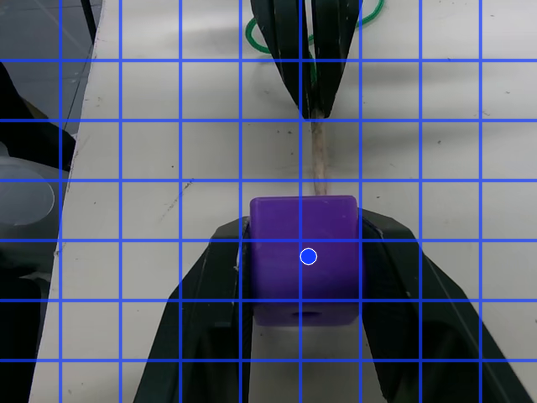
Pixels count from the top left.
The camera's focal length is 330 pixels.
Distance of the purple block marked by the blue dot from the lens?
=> Looking through the camera, the purple block marked by the blue dot is about 7.8 cm away.
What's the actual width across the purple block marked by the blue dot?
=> The width across the purple block marked by the blue dot works out to 2.7 cm.
